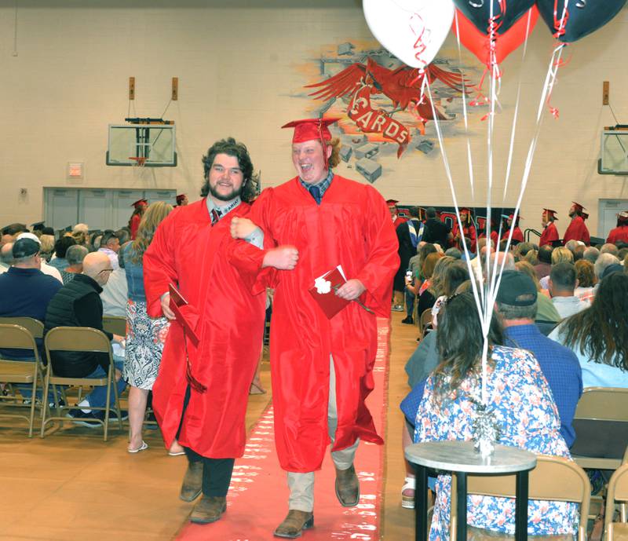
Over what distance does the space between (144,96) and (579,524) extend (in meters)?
16.5

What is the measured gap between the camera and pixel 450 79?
1733cm

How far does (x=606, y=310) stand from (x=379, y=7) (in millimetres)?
1692

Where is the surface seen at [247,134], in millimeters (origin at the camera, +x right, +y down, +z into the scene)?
(-1367, -2799, 17625)

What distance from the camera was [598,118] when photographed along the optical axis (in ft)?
55.7

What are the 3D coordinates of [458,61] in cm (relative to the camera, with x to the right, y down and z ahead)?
(277, -402, 1647)

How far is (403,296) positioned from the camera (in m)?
14.4

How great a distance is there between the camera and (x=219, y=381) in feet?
12.9

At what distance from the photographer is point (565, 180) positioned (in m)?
17.1

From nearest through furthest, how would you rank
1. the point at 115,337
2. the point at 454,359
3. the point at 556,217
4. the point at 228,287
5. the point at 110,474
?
the point at 454,359 → the point at 228,287 → the point at 110,474 → the point at 115,337 → the point at 556,217

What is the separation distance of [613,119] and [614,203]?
166 cm

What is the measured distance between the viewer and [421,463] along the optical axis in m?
2.33

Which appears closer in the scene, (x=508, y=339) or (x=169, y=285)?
(x=508, y=339)

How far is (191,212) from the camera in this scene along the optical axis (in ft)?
13.7

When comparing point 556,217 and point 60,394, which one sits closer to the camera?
point 60,394

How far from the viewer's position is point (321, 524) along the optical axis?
154 inches

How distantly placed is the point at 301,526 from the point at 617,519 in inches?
56.0

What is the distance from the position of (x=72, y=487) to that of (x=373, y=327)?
183 centimetres

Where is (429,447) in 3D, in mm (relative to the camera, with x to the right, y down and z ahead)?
(337, 516, 2488)

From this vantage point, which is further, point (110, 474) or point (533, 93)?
point (533, 93)

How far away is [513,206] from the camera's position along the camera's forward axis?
55.3 feet

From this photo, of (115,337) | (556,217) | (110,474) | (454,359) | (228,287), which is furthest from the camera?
(556,217)

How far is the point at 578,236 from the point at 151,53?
30.7 ft
